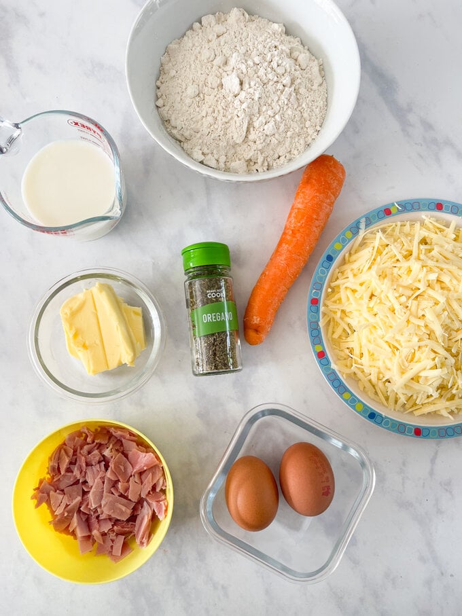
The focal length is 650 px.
How far from the camera would you say the block of butter is in cm?
51.9 centimeters

Distance, the orange carrot at (294, 244) to the oregano spice jar at (211, 310) in cm?
9.1 centimeters

Estimate the camera's range to the orange carrot at (294, 244). Use cm.
54.1 centimeters

Estimate, in the real 3D scene, the distance from the block of butter at (102, 329) to the small glass bowl at (290, 528). Use cm.
22.5 centimeters

Is the small glass bowl at (290, 528) in excess of 80 centimeters from the lens? Return a boolean.
false

